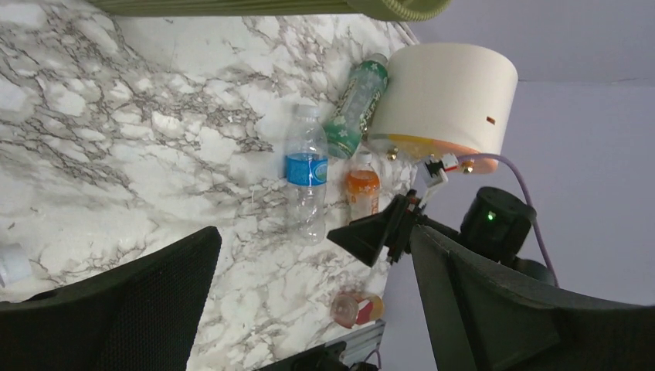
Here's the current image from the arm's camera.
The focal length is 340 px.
If the photo were rotated 180 degrees, would the white cap at (15,263) be to the left or right of the green bottle at (344,127)?
a. right
b. left
a. right
Would it be accurate to say the white cap at (15,263) is farther from the camera than the green bottle at (344,127)?
a. yes
b. no
b. no
A list of the two items meant to run from left to right was accidentally written right to left. Which item heads that mistaken list, the green bottle at (344,127) or the white cap at (15,263)?
a. the green bottle
b. the white cap
a. the green bottle
